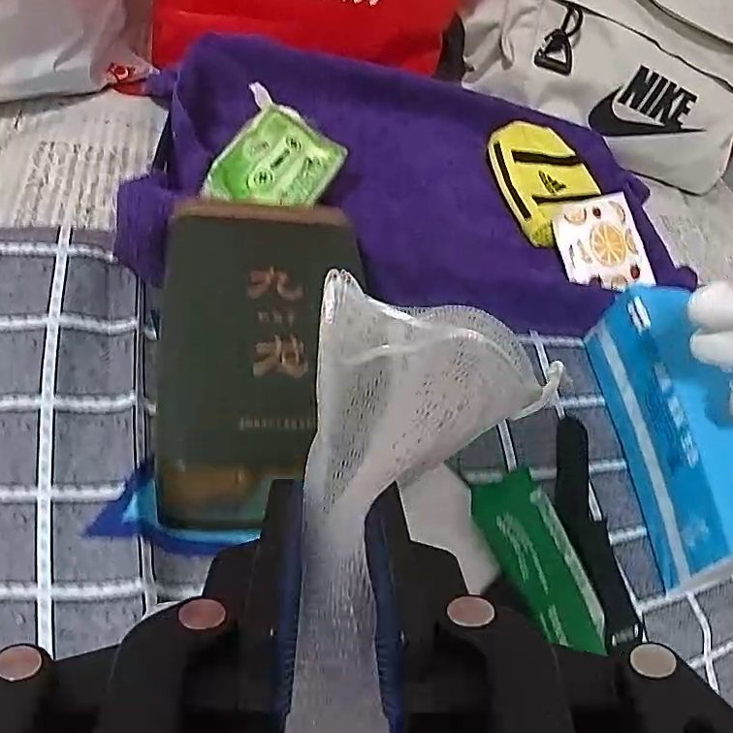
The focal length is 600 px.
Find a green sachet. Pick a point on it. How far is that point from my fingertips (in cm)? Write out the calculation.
Where the fingertips would meet: pixel (329, 502), depth ≈ 13.1 cm
Green sachet: pixel (278, 161), depth ≈ 30.3 cm
Ahead = object depth - fingertip depth = 30.3 - 13.1 = 17.2 cm
Right of the fingertips ≈ -2.7 cm
Down from the fingertips ≈ -13.2 cm
Distance = √(ahead² + right² + down²) = √(17.2² + (-2.7)² + (-13.2)²) = 21.8 cm
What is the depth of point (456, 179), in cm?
39.5
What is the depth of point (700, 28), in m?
0.427
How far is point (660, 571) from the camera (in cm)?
24.9
